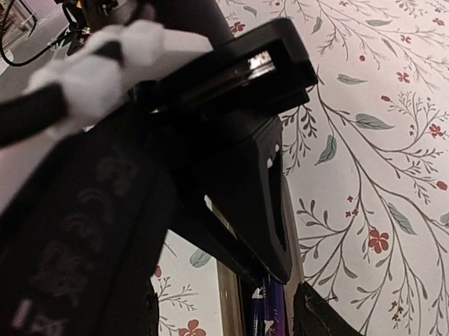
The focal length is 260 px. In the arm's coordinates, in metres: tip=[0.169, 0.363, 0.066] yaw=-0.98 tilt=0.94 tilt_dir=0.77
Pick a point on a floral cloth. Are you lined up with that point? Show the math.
Floral cloth: at (374, 149)
Spot straight below the gripper: (224, 295)
Gap right in the picture ≈ 0.097 m
Gap up in the picture ≈ 0.085 m
Picture right, in the arm's axes = (cos(yaw), sin(yaw)) = (cos(-0.98), sin(-0.98)) = (0.557, -0.830)
Picture up, in the arm's axes = (-sin(yaw), cos(yaw)) = (0.830, 0.557)
Move = gap right × picture right + gap up × picture up = 0.097 × (0.557, -0.830) + 0.085 × (0.830, 0.557) = (0.125, -0.033) m
Goal = tip + move = (0.169, 0.363) + (0.125, -0.033) = (0.294, 0.330) m
Distance to move = √(0.125² + (-0.033)²) = 0.129 m
Lined up (within 0.02 m)? 0.129 ≥ 0.02, so no
